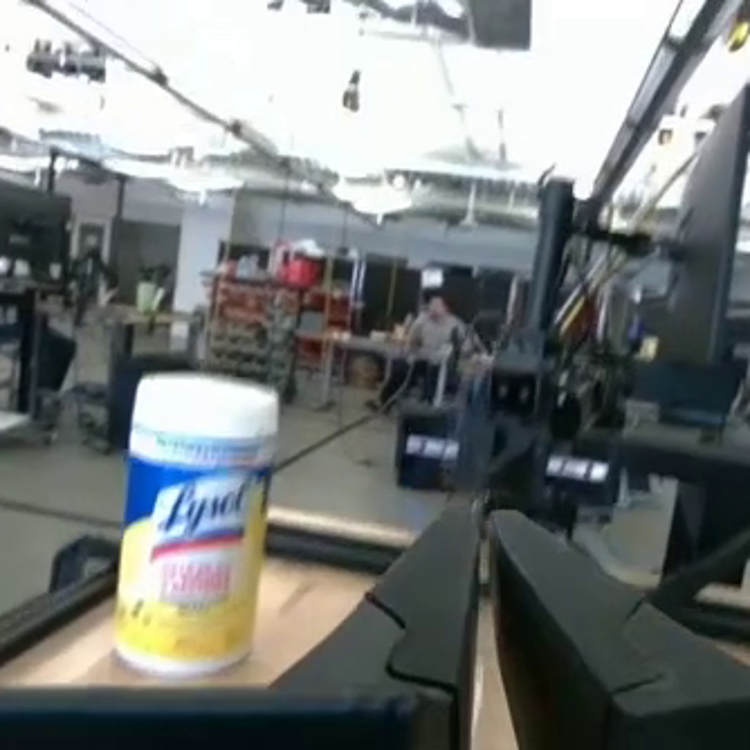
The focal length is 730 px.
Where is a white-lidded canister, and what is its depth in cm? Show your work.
Pixel: (203, 416)
Endpoints: (125, 518), (264, 533)
Span in the image = sqrt((264 - 125)^2 + (533 - 518)^2) = 140 px
Actual span: about 10.2 cm
Distance from the camera = focal length * actual span / span in the image = 730 * 10.2 / 140 = 53.2 cm
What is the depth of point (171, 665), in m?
0.509
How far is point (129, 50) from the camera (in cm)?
472.8
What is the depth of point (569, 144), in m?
5.062
